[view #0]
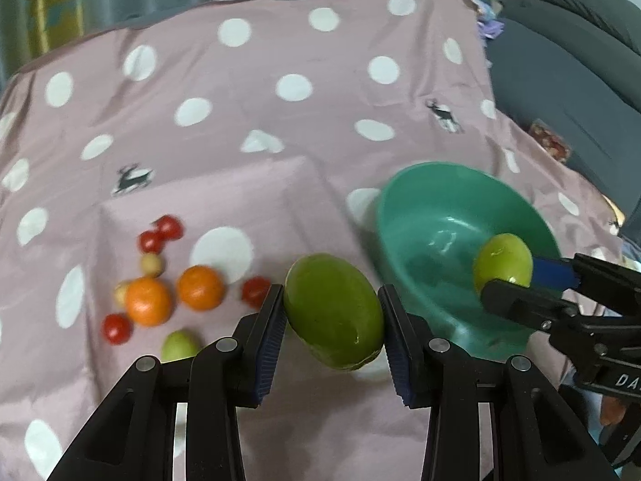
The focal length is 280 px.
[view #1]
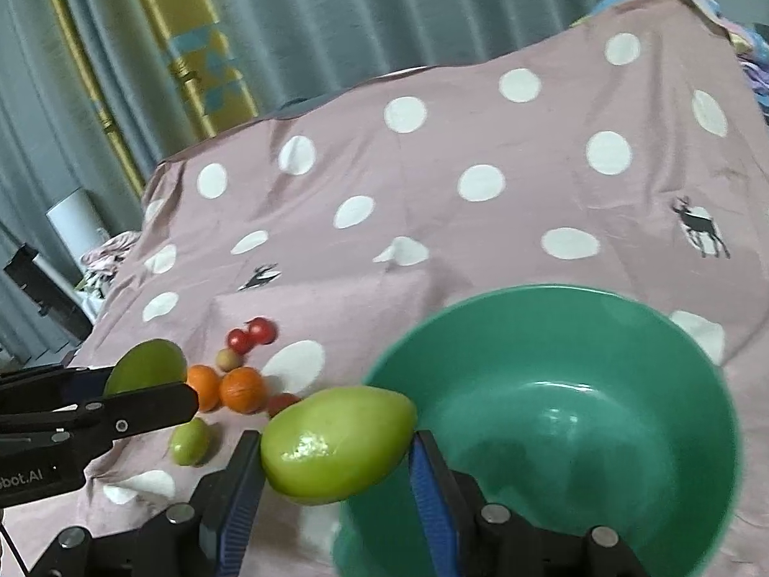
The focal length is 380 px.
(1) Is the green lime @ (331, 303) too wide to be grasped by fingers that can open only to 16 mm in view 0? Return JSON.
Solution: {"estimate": true}
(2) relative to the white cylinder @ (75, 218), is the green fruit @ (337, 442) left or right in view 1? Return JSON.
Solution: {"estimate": "right"}
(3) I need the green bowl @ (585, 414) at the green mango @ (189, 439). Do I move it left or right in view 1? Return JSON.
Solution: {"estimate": "left"}
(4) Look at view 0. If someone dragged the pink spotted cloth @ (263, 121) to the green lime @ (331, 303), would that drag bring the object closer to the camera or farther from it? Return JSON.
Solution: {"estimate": "closer"}
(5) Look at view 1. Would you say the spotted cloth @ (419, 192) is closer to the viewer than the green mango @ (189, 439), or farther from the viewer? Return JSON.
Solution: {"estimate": "farther"}
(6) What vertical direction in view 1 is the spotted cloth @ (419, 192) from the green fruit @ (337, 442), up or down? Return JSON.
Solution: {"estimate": "up"}
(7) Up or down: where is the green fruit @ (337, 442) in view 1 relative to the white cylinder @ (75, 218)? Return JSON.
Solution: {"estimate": "down"}
